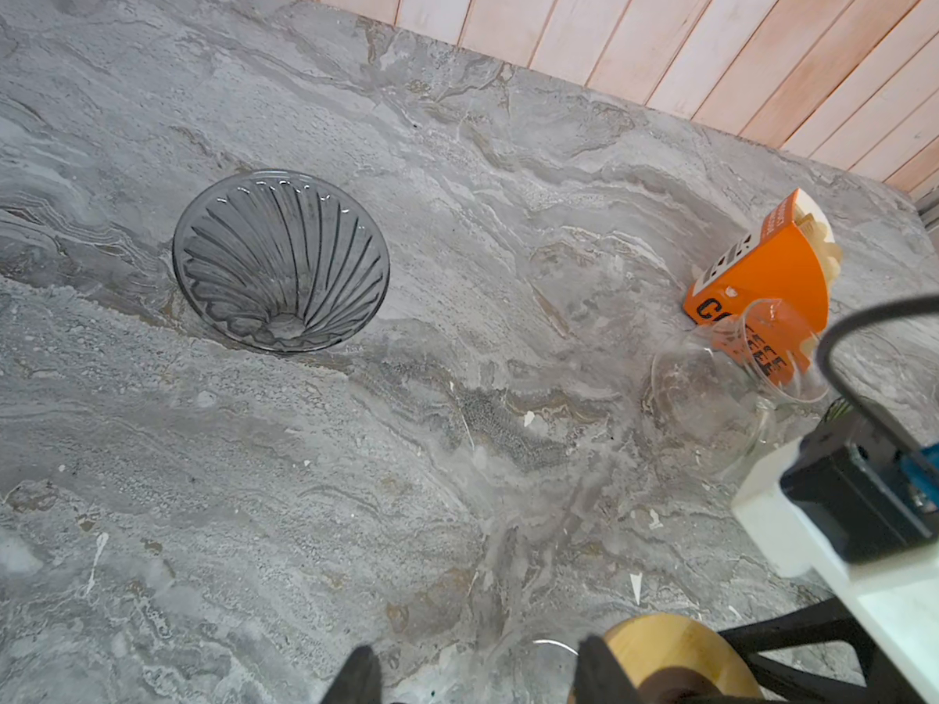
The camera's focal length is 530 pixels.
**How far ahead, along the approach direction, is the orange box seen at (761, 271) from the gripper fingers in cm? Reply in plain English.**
35.3 centimetres ahead.

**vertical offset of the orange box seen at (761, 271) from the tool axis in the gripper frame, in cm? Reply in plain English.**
Move 3.9 centimetres down.

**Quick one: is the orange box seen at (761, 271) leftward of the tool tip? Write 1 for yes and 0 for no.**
0

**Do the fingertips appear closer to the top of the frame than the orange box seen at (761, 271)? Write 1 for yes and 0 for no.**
0.

